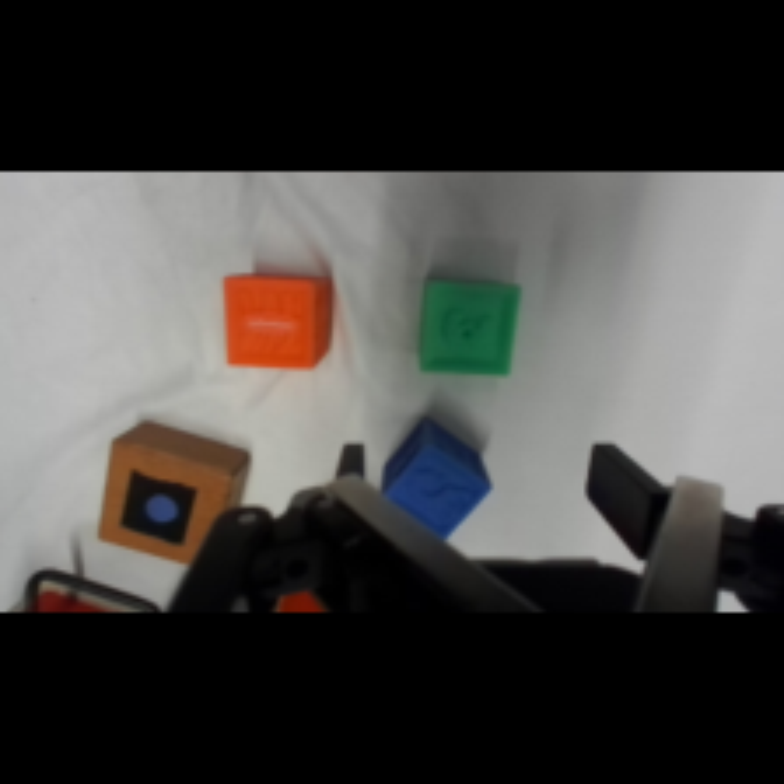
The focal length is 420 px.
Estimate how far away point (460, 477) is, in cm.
28.3
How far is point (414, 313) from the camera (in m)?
0.304
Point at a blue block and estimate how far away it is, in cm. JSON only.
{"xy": [435, 477], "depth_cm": 28.4}
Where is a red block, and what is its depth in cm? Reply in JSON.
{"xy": [278, 320], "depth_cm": 25.7}
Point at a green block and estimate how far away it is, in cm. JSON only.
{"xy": [467, 327], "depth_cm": 25.8}
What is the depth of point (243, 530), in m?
0.098
